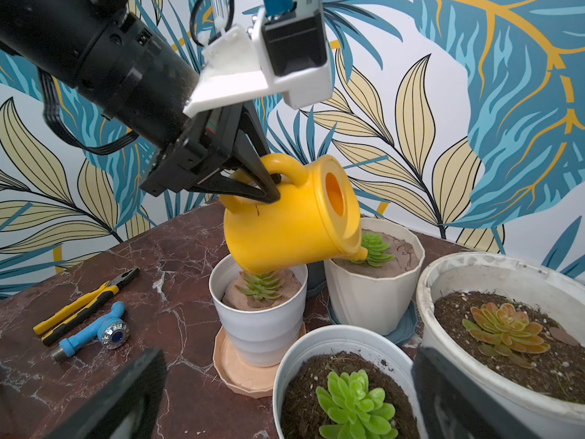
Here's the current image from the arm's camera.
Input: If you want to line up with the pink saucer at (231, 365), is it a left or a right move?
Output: left
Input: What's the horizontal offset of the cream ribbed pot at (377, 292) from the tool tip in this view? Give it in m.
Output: 0.107 to the right
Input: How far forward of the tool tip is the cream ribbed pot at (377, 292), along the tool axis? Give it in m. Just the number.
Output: 0.183
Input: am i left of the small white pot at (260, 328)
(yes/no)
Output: no
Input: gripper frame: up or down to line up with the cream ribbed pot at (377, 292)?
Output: down
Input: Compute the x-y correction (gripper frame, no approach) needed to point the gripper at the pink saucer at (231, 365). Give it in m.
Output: 0.081 to the left and 0.259 down
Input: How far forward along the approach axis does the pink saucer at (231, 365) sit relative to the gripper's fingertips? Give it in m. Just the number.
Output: 0.178
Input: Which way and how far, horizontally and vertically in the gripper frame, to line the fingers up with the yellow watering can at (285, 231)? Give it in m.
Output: 0.003 to the left and 0.036 down
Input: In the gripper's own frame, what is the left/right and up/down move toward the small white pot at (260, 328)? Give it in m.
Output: 0.033 to the left and 0.162 down
